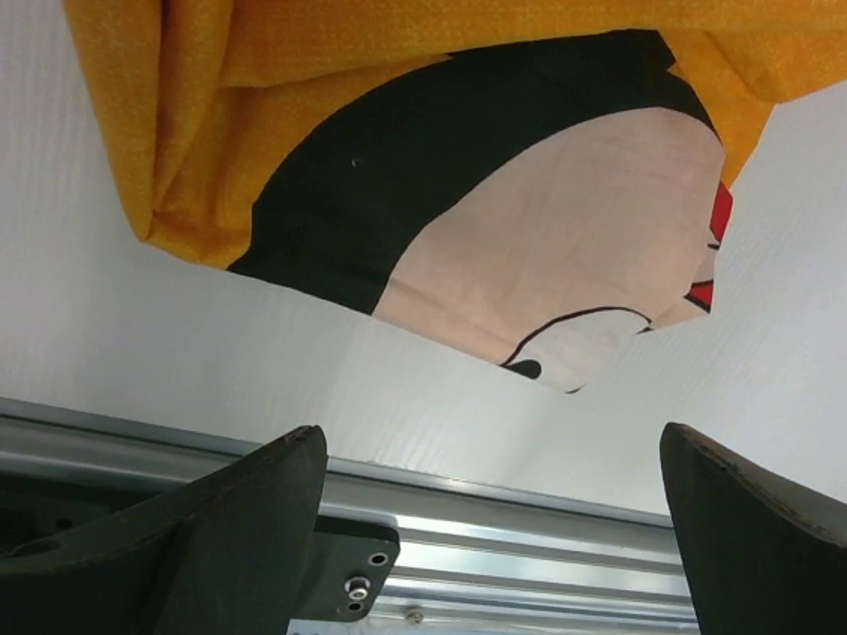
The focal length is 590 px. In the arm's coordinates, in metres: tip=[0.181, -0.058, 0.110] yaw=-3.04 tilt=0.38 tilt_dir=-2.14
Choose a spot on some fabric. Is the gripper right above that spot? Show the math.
Fabric: at (495, 187)
Going straight down, the gripper lands at: (441, 301)
Offset right in the image ≈ 0.017 m
Offset up in the image ≈ 0.045 m
Image right, in the arm's axes = (cos(yaw), sin(yaw)) = (cos(-3.04), sin(-3.04)) = (-0.995, -0.101)
Image up, in the arm's axes = (-sin(yaw), cos(yaw)) = (0.101, -0.995)
Move = offset right × image right + offset up × image up = 0.017 × (-0.995, -0.101) + 0.045 × (0.101, -0.995) = (-0.012, -0.046) m
Target = tip + move = (0.181, -0.058) + (-0.012, -0.046) = (0.169, -0.104) m
Length of the move = √((-0.012)² + (-0.046)²) = 0.048 m
Lined up (within 0.02 m)? 0.048 ≥ 0.02, so no
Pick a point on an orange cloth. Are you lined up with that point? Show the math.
Orange cloth: at (207, 89)
Going straight down, the gripper lands at: (441, 301)
Offset right in the image ≈ -0.060 m
Offset up in the image ≈ 0.076 m
Image right, in the arm's axes = (cos(yaw), sin(yaw)) = (cos(-3.04), sin(-3.04)) = (-0.995, -0.101)
Image up, in the arm's axes = (-sin(yaw), cos(yaw)) = (0.101, -0.995)
Move = offset right × image right + offset up × image up = -0.060 × (-0.995, -0.101) + 0.076 × (0.101, -0.995) = (0.067, -0.070) m
Target = tip + move = (0.181, -0.058) + (0.067, -0.070) = (0.248, -0.128) m
Length of the move = √(0.067² + (-0.070)²) = 0.097 m
Lined up (within 0.02 m)? 0.097 ≥ 0.02, so no
